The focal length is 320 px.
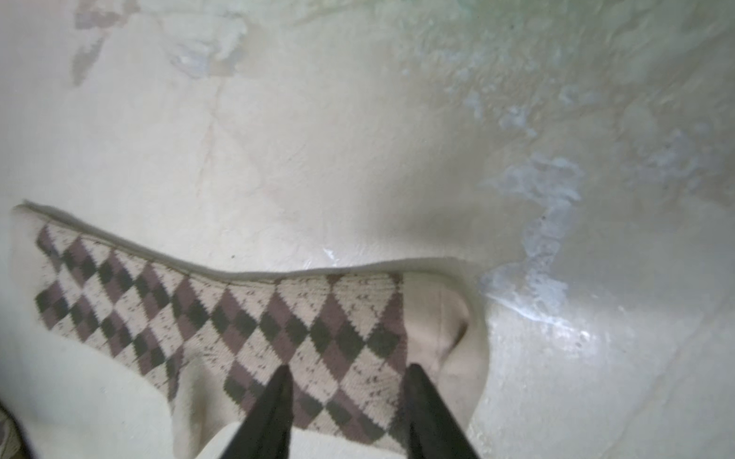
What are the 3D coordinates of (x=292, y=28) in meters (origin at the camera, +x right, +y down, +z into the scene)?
(-0.033, -0.081, 0.130)

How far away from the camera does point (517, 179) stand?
0.121m

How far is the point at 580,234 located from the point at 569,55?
0.192ft

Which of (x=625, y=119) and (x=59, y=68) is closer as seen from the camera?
(x=625, y=119)

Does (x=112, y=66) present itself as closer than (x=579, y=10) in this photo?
No

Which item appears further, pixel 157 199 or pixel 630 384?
pixel 157 199

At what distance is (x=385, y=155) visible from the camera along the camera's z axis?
0.433 ft

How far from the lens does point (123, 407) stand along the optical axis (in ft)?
0.714

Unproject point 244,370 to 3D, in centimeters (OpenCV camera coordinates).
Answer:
(-6.9, 7.3, 17.7)

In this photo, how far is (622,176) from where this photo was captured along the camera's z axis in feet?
0.371

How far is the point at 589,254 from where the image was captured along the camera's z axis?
121 millimetres

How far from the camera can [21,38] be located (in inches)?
6.76

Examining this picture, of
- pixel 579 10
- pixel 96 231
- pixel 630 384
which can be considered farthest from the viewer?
pixel 96 231

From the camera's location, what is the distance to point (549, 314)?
0.425 ft

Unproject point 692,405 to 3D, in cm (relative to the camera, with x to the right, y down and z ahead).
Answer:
(11.5, 5.8, 12.4)

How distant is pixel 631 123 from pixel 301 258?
13.6 cm

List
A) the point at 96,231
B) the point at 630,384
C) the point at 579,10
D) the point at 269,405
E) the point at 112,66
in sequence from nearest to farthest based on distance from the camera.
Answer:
1. the point at 269,405
2. the point at 579,10
3. the point at 630,384
4. the point at 112,66
5. the point at 96,231

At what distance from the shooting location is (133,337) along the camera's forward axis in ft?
0.646

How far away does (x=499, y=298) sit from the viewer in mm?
133

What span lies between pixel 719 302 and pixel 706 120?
5.7cm

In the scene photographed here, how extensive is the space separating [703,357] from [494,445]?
3.21 inches

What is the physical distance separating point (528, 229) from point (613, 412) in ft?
0.240

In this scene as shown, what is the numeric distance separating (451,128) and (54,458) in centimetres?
38.9
